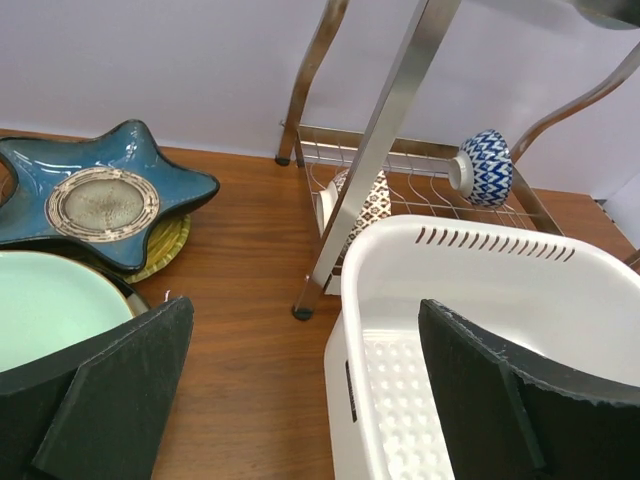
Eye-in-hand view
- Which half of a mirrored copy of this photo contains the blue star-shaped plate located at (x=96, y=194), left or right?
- right
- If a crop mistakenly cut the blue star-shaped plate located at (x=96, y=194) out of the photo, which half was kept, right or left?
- right
